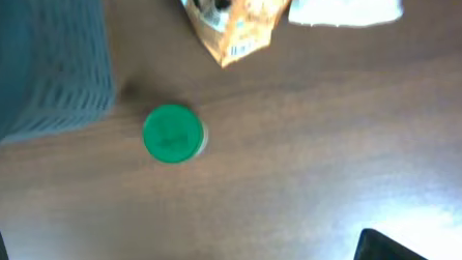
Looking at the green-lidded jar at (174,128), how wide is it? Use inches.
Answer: about 3 in
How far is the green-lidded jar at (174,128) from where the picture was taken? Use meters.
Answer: about 0.37 m
